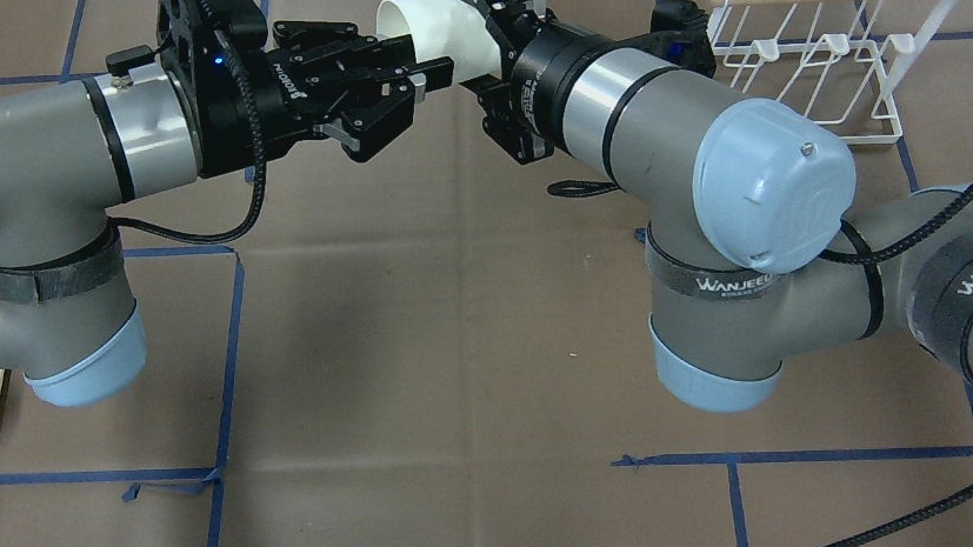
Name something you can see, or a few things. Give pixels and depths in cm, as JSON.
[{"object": "white cup drying rack", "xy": [879, 79], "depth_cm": 92.7}]
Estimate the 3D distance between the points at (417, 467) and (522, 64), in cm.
43.1
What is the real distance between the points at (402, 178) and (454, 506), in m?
0.358
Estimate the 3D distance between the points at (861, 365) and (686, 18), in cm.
45.6
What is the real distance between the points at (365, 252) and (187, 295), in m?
0.194
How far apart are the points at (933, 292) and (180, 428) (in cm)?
66.7
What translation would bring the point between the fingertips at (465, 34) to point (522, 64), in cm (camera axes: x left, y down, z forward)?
-3.4, 5.1, -12.3
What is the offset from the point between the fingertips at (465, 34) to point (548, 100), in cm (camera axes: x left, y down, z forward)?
-4.7, 7.8, -14.6
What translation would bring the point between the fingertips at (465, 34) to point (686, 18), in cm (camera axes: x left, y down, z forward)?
-14.0, 1.9, -11.2
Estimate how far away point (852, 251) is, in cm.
45.9
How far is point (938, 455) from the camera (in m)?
0.769
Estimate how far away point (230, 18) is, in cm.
44.6
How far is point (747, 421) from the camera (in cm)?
78.9
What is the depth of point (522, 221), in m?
0.890
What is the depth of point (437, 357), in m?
0.832
